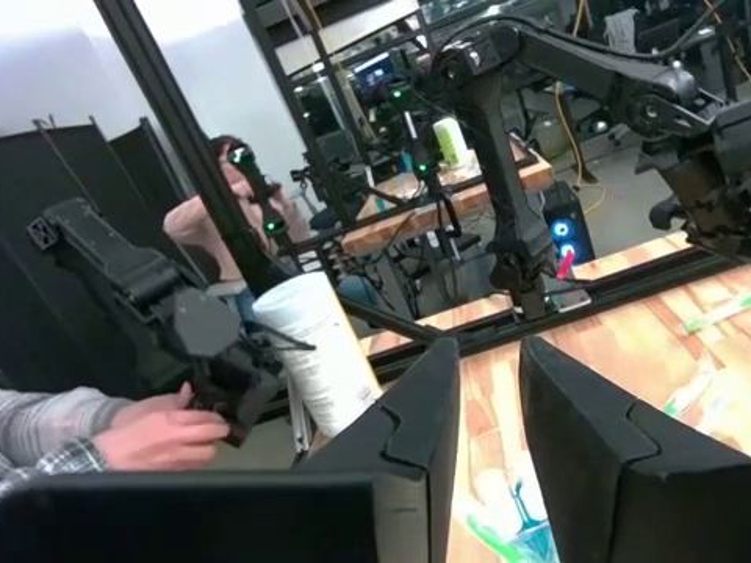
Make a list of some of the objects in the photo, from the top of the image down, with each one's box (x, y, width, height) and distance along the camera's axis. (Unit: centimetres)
- white paper towel roll: [253, 272, 129, 166], 67.2 cm
- green marker: [662, 353, 55, 66], 54.0 cm

